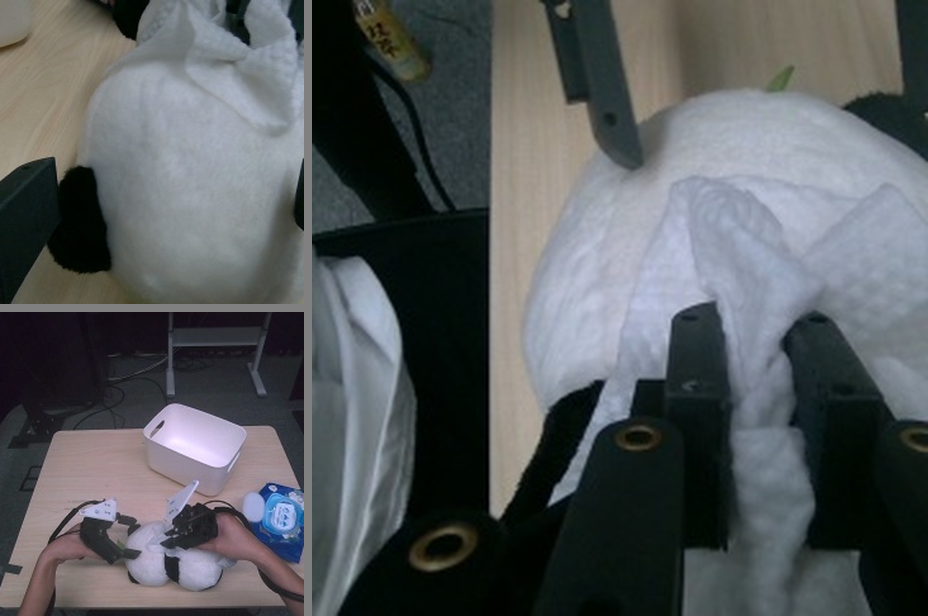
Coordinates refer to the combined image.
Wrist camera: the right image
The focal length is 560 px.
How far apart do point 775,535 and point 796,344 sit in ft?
0.099

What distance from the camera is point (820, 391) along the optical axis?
0.244 feet

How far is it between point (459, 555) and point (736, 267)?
0.069 m

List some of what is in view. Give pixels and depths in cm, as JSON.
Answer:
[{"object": "white wet wipe", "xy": [903, 275], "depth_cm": 10.5}]

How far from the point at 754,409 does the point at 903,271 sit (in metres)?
0.045

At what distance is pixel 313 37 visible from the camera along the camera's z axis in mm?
358

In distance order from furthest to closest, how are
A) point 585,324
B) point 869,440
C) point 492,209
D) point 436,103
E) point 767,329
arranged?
point 436,103 → point 492,209 → point 585,324 → point 767,329 → point 869,440

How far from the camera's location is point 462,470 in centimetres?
33.9

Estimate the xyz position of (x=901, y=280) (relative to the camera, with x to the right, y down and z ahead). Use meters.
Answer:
(0.056, -0.005, 0.105)

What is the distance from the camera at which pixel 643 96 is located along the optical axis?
0.892 feet

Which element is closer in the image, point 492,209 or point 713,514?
point 713,514

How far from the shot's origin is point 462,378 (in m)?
0.351

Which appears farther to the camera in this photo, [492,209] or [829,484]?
[492,209]

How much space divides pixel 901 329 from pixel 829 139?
2.27 inches

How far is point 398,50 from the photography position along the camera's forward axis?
3.635 ft

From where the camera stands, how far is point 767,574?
0.076 m

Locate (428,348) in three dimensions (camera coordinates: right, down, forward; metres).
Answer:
(-0.115, 0.024, 0.356)

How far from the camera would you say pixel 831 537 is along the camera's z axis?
75 mm
